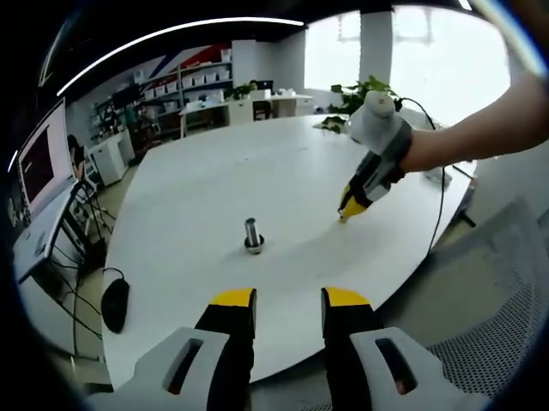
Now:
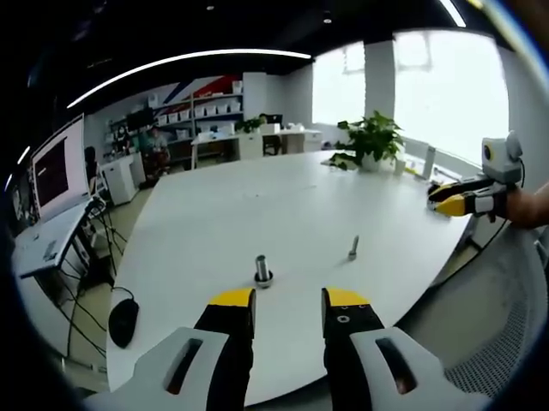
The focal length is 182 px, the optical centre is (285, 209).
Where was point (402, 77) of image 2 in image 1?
[400, 47]
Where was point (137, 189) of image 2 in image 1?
[127, 167]
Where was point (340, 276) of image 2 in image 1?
[332, 243]
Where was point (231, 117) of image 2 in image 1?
[220, 85]
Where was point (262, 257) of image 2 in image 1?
[252, 220]
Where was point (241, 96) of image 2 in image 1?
[230, 64]
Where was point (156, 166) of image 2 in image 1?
[145, 141]
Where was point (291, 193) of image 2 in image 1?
[281, 156]
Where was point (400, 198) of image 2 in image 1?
hidden
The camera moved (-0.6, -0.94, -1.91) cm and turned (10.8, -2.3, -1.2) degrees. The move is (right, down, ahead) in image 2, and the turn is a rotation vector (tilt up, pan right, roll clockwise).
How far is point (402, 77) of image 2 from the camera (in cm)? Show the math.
Same point in image 1: (400, 47)
Lens distortion: too large to triangulate
Estimated depth ≈ 173.7 cm
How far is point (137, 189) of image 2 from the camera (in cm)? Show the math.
Same point in image 1: (127, 167)
Lens distortion: too large to triangulate
Estimated depth ≈ 271.3 cm
